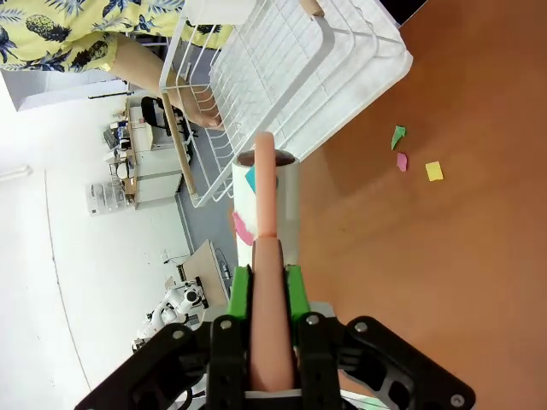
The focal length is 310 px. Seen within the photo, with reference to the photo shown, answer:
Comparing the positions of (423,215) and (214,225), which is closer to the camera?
(423,215)

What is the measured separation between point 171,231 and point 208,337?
16.947 feet

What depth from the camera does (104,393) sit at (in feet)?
0.25

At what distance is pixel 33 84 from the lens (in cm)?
302.7

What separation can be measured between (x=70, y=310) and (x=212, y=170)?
3052 millimetres

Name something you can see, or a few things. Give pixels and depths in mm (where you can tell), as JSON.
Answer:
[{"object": "lint roller", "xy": [267, 248], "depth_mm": 173}, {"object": "yellow print shirt", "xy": [60, 35]}, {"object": "white wire rack", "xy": [342, 77]}, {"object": "table", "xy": [444, 283], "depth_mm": 396}]

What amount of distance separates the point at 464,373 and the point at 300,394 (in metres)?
0.45

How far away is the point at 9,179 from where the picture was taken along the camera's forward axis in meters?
3.85

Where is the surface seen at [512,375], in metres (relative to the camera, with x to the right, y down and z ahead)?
(0.332, 0.229, 0.291)

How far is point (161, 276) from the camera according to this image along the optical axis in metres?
4.67

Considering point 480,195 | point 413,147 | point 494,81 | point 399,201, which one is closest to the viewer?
point 494,81

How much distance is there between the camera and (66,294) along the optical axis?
3.83 m

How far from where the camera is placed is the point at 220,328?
0.11 m

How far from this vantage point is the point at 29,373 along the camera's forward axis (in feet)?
10.18

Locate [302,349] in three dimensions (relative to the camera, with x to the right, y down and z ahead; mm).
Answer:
(10, 50, 103)

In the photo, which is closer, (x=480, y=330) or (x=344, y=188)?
(x=480, y=330)

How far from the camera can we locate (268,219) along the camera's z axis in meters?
0.18

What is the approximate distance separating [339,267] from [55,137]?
4.96 meters
